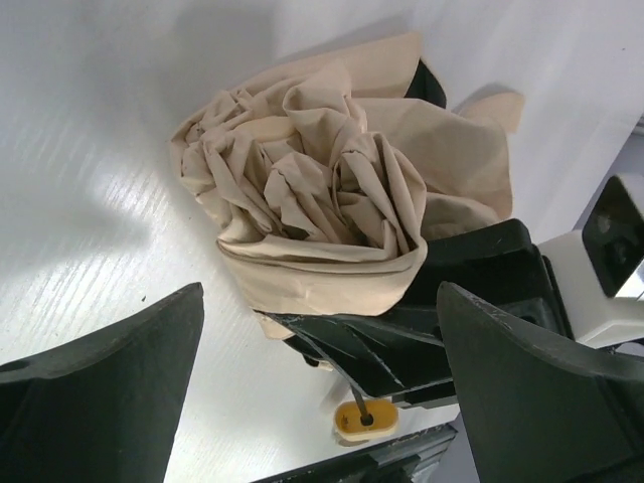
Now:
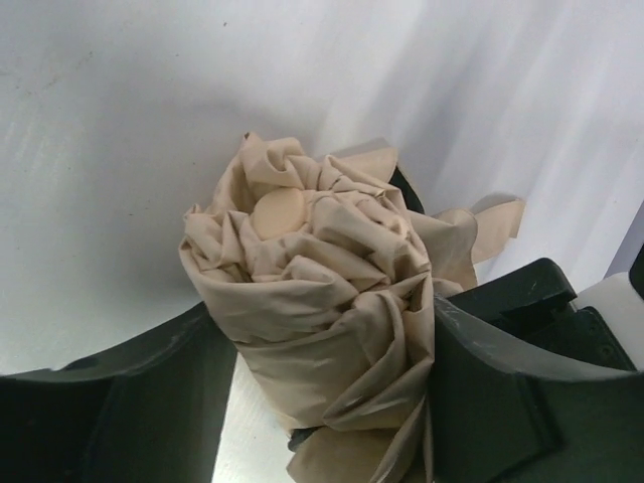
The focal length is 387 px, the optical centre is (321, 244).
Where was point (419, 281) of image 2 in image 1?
moved
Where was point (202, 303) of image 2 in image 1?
on the gripper
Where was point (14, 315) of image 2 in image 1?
[83, 220]
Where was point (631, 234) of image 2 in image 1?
[587, 214]
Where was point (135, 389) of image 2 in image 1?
on the gripper
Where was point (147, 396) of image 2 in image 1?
on the gripper
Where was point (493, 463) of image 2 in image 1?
on the gripper
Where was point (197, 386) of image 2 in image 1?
on the gripper
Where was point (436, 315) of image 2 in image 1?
on the gripper
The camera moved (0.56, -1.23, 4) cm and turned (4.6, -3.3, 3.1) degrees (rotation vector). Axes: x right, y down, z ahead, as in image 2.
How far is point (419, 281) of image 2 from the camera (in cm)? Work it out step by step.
In image 1: it moved, so can't triangulate
Depth by eye ≈ 10.8 cm
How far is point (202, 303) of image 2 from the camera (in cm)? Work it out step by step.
In image 1: it moves with the camera, so can't triangulate
Depth by eye ≈ 11.7 cm
